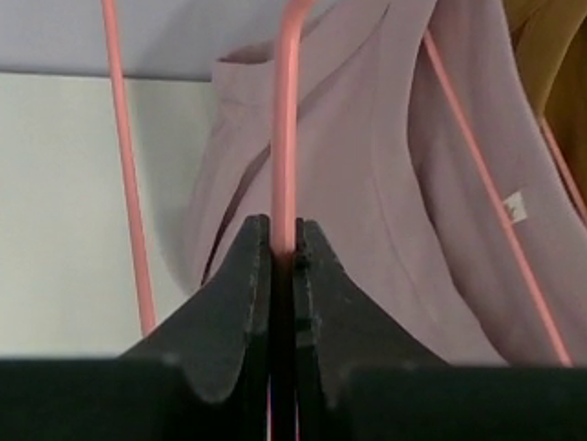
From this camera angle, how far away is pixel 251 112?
1.490ft

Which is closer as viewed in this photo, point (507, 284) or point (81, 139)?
point (507, 284)

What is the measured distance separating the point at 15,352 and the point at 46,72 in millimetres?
222

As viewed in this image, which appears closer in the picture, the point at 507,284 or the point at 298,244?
the point at 298,244

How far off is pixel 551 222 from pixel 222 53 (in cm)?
36.5

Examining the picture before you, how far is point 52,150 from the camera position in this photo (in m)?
0.554

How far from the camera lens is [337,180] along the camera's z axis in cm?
40.0

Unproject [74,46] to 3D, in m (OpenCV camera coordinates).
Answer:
(-0.170, -0.135, 0.542)

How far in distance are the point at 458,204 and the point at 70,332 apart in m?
0.307

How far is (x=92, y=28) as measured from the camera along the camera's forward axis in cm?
52.3

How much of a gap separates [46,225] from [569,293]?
1.250 ft

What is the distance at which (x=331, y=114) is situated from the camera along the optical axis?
0.388m

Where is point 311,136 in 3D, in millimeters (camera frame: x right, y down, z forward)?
(11, -49, 407)

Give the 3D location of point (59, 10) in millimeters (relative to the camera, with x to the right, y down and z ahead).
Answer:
(-166, -149, 492)

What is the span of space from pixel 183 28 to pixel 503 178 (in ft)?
1.048

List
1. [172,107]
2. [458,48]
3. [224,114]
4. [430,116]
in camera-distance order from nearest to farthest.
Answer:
[458,48] < [430,116] < [224,114] < [172,107]

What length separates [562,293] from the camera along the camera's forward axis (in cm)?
30.6

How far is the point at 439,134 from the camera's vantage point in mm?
339

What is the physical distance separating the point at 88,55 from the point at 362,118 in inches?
11.32

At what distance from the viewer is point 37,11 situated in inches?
19.33

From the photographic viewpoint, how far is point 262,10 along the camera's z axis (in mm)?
534

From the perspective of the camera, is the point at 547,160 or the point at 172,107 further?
the point at 172,107

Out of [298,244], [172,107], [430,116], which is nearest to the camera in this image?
[298,244]
